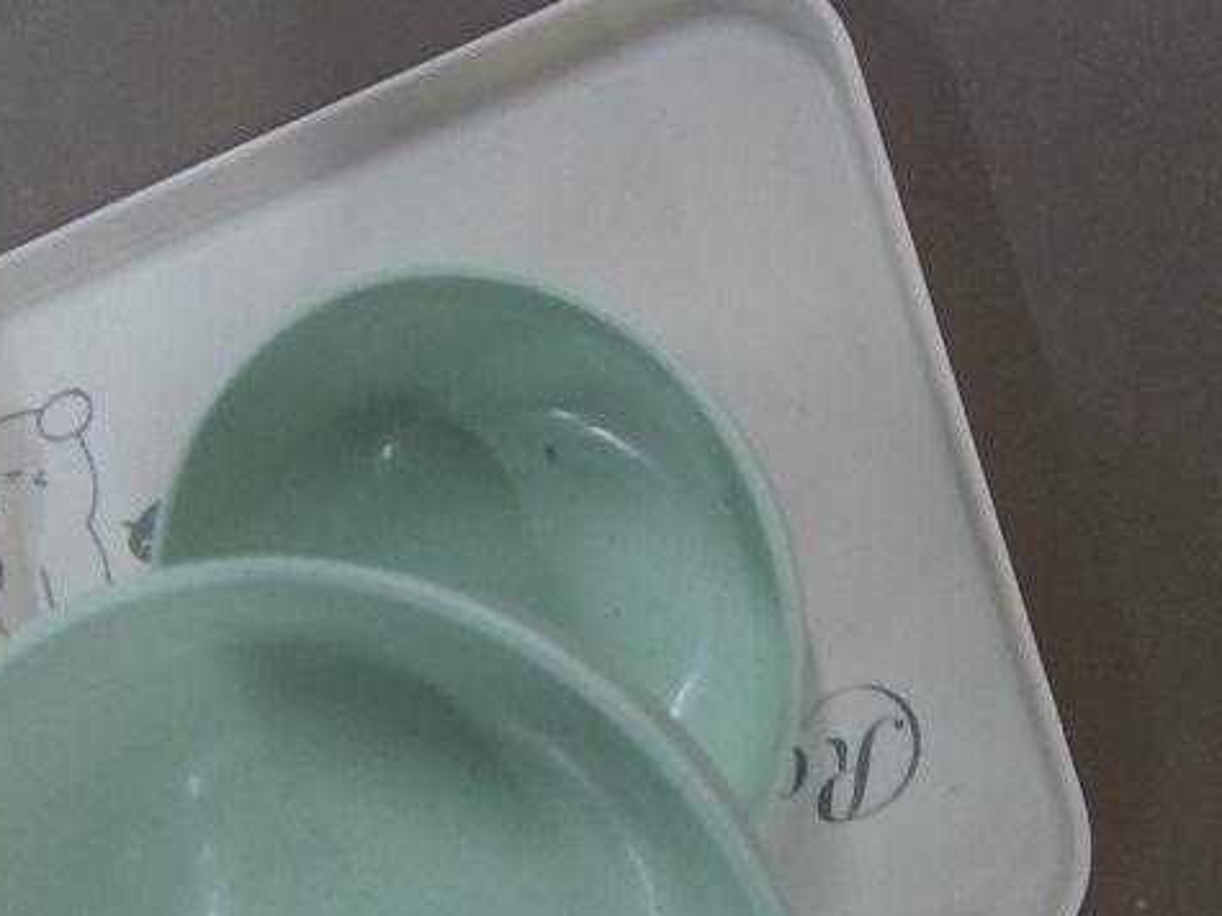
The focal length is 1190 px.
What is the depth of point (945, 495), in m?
0.24
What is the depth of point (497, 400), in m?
0.26
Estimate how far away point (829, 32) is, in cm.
24.1
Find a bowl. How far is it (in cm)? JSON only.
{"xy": [464, 430], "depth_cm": 26.1}
